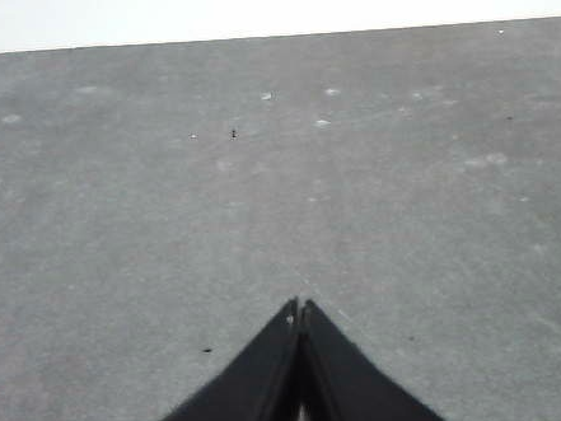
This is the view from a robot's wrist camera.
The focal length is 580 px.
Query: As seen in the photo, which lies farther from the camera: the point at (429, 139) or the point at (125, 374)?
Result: the point at (429, 139)
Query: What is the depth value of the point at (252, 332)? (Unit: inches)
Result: 11.1 inches
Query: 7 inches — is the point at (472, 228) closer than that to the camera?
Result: no
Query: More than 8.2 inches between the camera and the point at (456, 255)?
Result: yes
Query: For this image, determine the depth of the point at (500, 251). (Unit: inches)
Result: 12.8 inches
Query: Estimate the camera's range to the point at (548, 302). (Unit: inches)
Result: 11.4 inches
